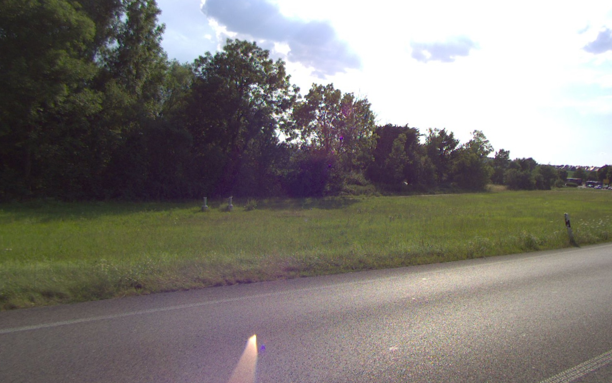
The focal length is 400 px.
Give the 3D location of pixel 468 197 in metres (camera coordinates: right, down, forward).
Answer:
(21.05, 0.75, 50.93)

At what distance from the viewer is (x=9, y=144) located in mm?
26917

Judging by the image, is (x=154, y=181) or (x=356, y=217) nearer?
(x=356, y=217)

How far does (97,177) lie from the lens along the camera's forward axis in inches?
1209

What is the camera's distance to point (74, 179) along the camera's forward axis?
98.1 feet

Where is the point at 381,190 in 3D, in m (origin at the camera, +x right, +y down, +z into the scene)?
(10.59, -0.12, 55.27)

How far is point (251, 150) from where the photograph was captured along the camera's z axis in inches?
1606

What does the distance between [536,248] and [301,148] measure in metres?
42.8

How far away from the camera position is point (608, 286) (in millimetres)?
6463

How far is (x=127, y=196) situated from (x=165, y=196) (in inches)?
113

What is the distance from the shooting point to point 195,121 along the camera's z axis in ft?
136

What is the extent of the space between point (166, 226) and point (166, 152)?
59.2 feet

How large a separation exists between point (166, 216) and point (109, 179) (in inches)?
473

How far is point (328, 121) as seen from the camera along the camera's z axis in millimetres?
51037

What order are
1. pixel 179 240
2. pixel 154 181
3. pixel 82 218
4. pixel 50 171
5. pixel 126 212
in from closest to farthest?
pixel 179 240
pixel 82 218
pixel 126 212
pixel 50 171
pixel 154 181

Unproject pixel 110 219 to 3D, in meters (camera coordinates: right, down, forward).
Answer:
(-9.16, 1.28, 18.85)

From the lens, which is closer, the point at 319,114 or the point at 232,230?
the point at 232,230

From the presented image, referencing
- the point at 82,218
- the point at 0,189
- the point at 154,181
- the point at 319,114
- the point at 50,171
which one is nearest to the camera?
the point at 82,218

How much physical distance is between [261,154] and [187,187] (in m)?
10.1

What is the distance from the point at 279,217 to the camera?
73.7 ft

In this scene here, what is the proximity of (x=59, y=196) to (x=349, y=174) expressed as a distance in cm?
4033

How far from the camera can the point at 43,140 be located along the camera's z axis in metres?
27.4

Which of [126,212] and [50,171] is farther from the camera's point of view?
[50,171]
